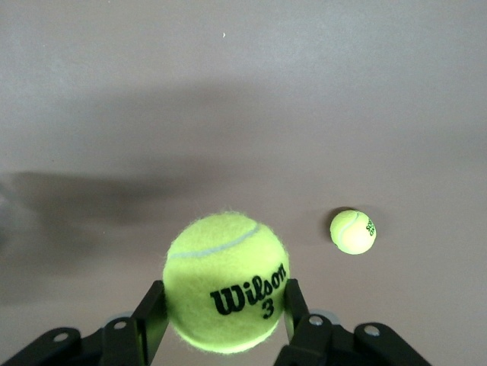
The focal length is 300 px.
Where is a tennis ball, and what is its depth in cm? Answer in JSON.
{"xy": [225, 272], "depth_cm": 12.3}
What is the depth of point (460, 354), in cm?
58.7
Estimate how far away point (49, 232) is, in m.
0.506
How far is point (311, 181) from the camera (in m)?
0.464
